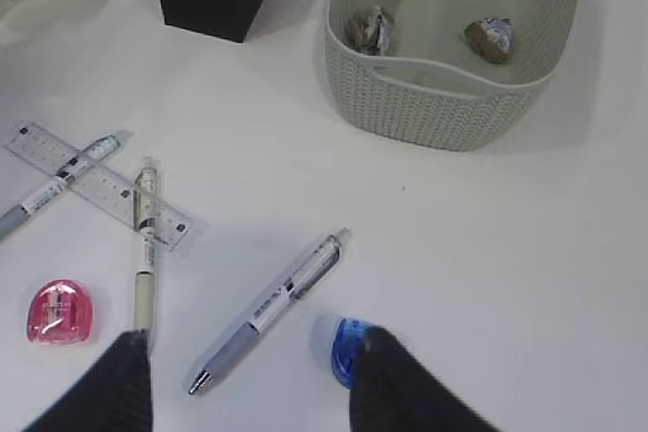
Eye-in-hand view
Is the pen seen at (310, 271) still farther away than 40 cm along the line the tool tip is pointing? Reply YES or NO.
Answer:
NO
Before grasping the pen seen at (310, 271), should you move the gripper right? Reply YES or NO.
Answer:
YES
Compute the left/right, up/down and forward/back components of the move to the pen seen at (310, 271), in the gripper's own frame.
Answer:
right 4.7 cm, down 13.0 cm, forward 25.7 cm
